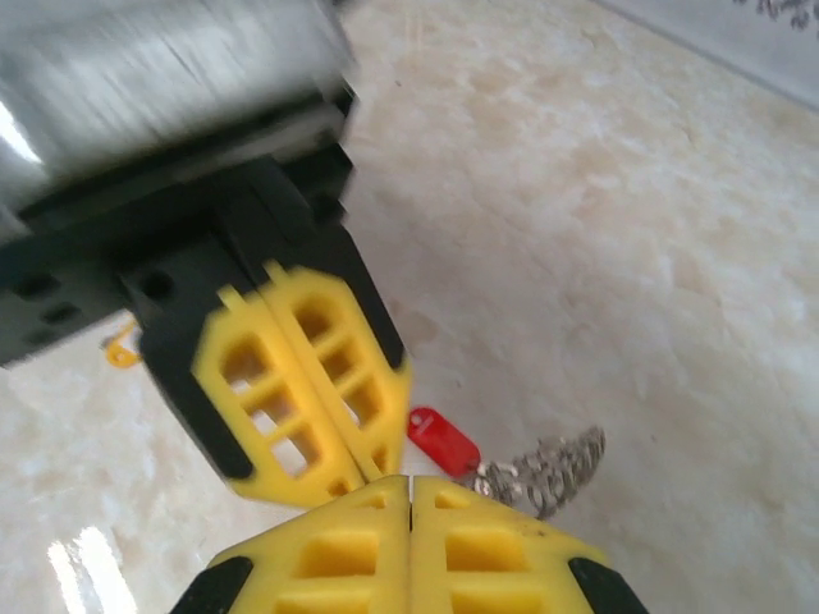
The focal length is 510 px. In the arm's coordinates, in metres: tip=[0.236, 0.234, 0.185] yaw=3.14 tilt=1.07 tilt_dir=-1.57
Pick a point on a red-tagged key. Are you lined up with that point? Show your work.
Red-tagged key: at (430, 431)
Where the gripper would land, going straight down: (411, 603)
Error right in the image: about 0.011 m
Error up in the image: about 0.083 m
Image right, in the arm's axes = (cos(yaw), sin(yaw)) = (cos(3.14), sin(3.14)) = (-1.000, 0.002)
Image up, in the arm's axes = (-sin(yaw), cos(yaw)) = (-0.002, -1.000)
Move = error right * image right + error up * image up = 0.011 * (-1.000, 0.002) + 0.083 * (-0.002, -1.000) = (-0.011, -0.083) m
Target = tip + move = (0.236, 0.234) + (-0.011, -0.083) = (0.225, 0.151) m
Distance to move = sqrt((-0.011)^2 + (-0.083)^2) = 0.084 m
Lined up (within 0.02 m)? 0.084 >= 0.02, so no
